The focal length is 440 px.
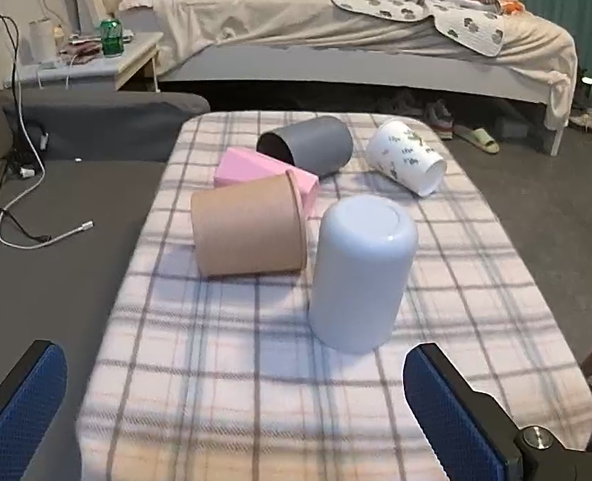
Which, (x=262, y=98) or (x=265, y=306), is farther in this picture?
(x=262, y=98)

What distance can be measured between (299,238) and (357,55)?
1436 millimetres

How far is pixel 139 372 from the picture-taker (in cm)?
29.8

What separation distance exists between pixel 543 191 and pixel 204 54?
1456 mm

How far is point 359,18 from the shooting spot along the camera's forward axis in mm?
1501

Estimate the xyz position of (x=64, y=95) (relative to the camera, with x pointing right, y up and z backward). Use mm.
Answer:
(-568, 363, -934)

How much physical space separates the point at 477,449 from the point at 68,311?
2.125ft

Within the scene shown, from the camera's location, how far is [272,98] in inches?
77.66

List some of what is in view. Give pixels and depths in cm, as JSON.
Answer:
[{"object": "tan cup", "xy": [248, 231], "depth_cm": 34.5}]

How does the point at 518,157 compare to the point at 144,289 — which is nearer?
the point at 144,289

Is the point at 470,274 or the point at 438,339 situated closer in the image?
the point at 438,339

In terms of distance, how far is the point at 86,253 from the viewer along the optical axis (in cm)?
69.7

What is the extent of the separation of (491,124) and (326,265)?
6.565 feet

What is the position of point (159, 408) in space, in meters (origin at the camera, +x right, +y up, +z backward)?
(-0.091, -0.118, -0.276)

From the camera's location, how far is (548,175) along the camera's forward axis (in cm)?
167.7

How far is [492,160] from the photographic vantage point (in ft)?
5.70

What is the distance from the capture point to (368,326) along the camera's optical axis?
315mm

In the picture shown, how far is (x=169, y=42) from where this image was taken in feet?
4.95
